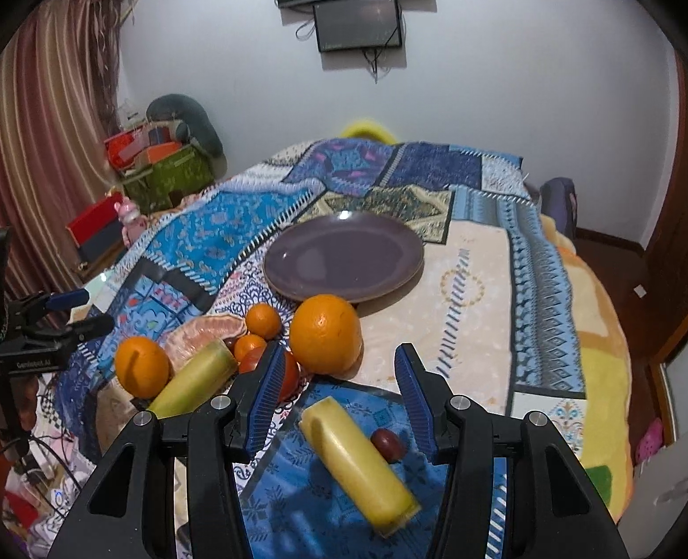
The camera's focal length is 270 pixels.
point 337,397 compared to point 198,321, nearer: point 337,397
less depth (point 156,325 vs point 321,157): point 156,325
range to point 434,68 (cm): 95
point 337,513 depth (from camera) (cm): 14
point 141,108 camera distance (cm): 125
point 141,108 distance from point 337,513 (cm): 229
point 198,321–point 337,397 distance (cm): 17
